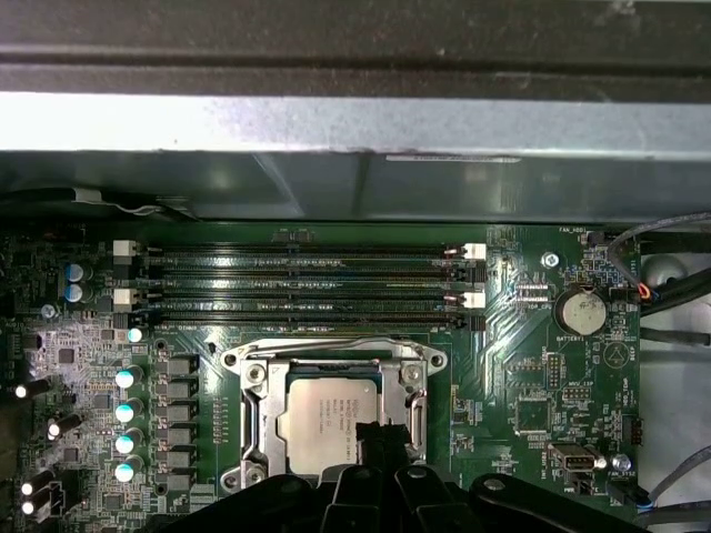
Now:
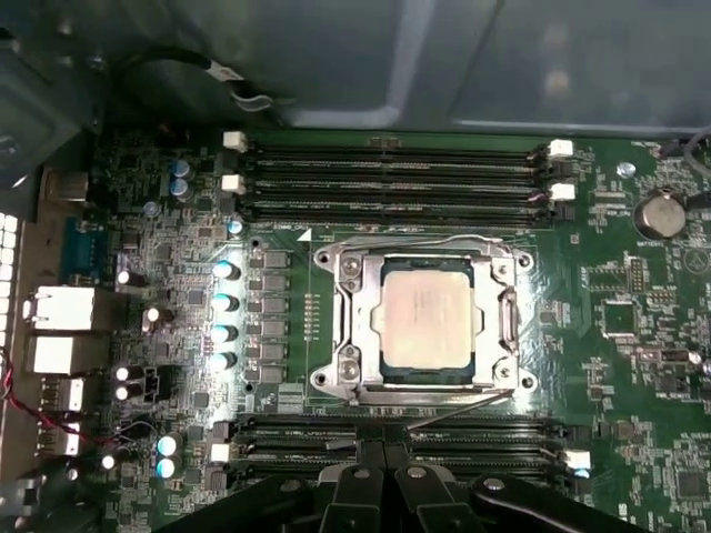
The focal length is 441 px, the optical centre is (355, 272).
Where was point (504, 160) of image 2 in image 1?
[419, 255]
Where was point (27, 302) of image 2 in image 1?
out of view
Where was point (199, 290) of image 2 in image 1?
[105, 394]
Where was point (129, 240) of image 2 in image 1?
[29, 343]
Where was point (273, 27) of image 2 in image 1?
[127, 176]
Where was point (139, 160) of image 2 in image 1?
[33, 257]
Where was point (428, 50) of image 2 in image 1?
[304, 191]
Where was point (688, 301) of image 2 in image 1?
[604, 396]
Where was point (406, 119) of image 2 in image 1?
[312, 215]
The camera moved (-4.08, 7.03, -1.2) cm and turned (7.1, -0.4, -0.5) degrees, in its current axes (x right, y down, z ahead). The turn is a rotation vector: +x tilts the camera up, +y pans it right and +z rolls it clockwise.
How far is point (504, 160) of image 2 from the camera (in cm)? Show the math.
Same point in image 1: (419, 255)
Lens distortion: small
Without the rotation = (419, 255) rotated by (-7.1, 0.4, 0.5) degrees = (422, 310)
Parallax in y = 310 - 160 = 150 px
Pixels from centre = 310 - 272 = 38 px
Depth = (focal length * move down - pixels from centre * move ahead) / parallax = (441 * 7.03 - 38 * (-1.2)) / 150 = (3100.23 - (-45.6)) / 150 = 3145.83 / 150 = 21.0 cm
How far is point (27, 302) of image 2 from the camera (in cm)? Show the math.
Same point in image 1: out of view, so can't triangulate
Estimated depth ~ 17.0 cm
